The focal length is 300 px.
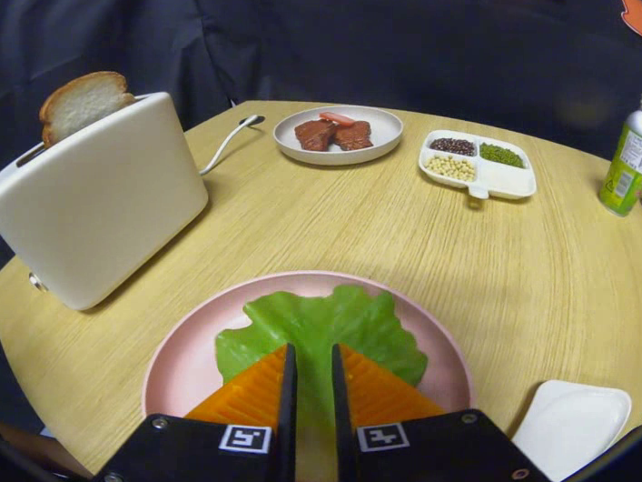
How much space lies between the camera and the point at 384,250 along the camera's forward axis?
0.870ft

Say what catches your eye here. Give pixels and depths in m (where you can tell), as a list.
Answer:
- plain white tray (573,425)
- tan crust (83,105): 0.159 m
- cream-white toaster (101,202): 0.197 m
- pale pink round plate (182,370): 0.169 m
- bright green ruffled lettuce leaf (319,334): 0.167 m
- light wood-grain table (541,270): 0.221 m

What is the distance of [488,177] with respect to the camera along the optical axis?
1.007 ft

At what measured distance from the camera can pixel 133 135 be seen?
0.200 metres

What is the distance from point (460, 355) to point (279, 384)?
0.365ft

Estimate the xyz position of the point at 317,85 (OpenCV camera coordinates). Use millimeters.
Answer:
(-7, -490, 715)

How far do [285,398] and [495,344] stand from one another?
16.8 centimetres

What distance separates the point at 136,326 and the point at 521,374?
0.316 m

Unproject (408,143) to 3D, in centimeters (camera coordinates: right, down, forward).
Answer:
(13.1, -16.5, 40.7)

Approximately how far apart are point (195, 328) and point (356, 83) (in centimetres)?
71.4

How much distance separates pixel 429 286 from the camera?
23.0cm

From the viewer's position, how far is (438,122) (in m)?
0.469

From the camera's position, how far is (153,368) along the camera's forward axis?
153 mm

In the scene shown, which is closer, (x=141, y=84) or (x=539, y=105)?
(x=539, y=105)

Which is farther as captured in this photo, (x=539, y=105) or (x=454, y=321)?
(x=539, y=105)

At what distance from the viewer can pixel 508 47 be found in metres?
0.357

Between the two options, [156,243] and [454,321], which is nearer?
[454,321]

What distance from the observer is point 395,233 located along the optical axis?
27.9 centimetres
